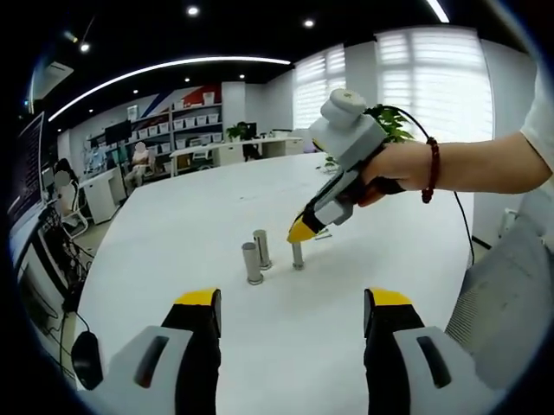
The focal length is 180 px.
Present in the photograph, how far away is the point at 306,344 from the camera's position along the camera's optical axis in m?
0.16

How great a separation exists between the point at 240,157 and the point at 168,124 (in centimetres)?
291.4

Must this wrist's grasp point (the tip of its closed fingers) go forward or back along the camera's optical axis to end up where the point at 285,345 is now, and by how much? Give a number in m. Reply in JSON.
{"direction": "forward", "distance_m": 0.047}

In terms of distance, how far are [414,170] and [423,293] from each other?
0.623 ft

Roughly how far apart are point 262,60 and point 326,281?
14.516 ft

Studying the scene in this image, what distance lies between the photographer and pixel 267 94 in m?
4.81

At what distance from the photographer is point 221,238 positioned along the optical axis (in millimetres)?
357

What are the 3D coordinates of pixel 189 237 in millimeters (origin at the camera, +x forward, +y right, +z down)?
(357, -220, 58)

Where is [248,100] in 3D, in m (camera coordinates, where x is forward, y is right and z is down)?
(4.704, -1.215, -3.321)

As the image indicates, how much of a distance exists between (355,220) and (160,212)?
0.56 meters

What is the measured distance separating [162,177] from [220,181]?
405.4 cm

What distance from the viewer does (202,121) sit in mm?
4102

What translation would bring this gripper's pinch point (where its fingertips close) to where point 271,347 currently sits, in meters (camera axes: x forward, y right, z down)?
(0.044, -0.023, 0.092)

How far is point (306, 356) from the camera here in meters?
0.15

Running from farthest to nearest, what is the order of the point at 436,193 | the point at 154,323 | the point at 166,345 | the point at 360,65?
the point at 360,65 > the point at 436,193 > the point at 154,323 > the point at 166,345

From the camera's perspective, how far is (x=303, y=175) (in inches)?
30.47

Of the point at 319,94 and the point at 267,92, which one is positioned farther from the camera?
the point at 267,92

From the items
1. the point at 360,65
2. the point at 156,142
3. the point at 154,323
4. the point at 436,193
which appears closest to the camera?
the point at 154,323

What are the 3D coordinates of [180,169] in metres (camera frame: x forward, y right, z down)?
(3.876, -2.689, -1.014)

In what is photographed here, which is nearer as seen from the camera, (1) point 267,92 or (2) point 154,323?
(2) point 154,323

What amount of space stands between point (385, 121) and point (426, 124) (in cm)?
165.4

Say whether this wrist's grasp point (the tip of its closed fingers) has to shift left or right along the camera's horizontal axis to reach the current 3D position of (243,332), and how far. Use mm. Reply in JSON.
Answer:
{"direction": "left", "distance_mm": 57}

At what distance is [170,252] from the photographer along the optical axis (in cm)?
30.7

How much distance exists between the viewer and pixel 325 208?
19.5cm

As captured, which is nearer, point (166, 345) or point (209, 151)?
point (166, 345)

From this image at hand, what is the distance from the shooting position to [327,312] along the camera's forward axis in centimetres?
20.2

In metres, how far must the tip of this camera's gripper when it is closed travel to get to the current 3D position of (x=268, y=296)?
0.13
